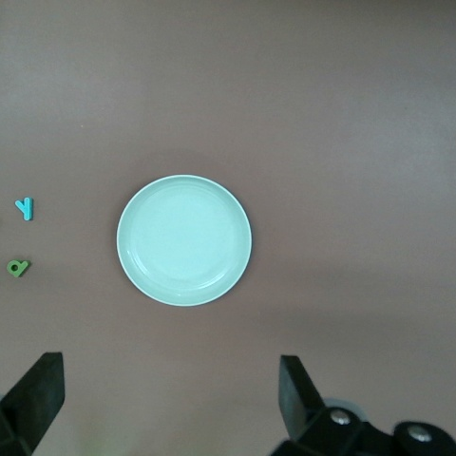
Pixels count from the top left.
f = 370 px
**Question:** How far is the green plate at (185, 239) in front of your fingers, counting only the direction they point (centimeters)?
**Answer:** about 40cm

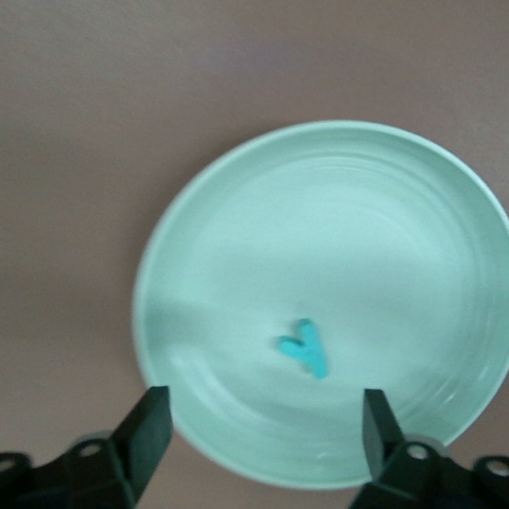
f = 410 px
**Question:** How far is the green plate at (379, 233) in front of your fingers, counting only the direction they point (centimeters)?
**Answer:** about 6cm

